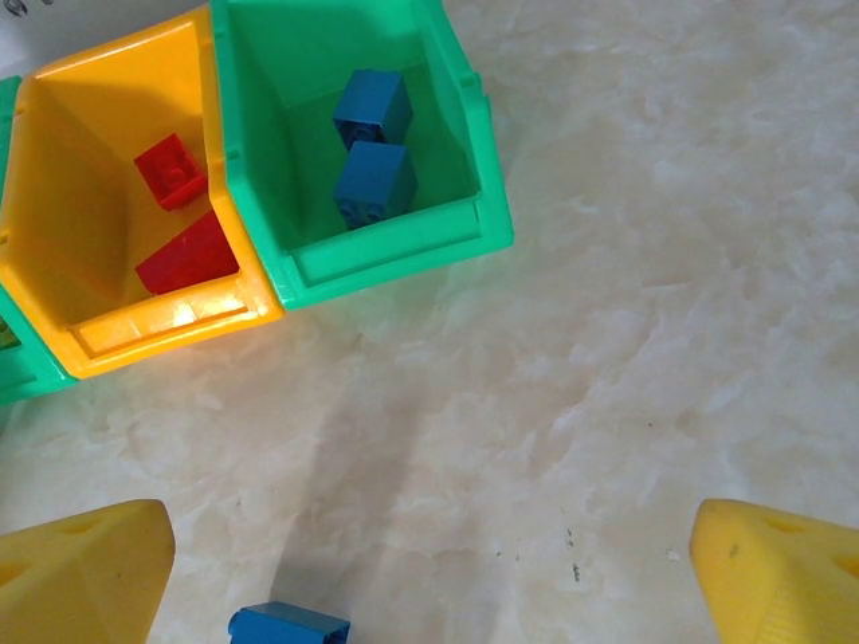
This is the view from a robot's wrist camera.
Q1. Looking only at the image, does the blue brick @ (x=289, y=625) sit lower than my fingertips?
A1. yes

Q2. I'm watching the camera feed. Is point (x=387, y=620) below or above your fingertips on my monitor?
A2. below

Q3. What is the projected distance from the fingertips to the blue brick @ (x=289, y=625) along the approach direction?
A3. 2.7 in

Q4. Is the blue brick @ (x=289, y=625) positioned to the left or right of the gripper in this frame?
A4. left

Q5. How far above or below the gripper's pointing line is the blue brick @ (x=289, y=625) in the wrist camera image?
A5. 4.9 in down

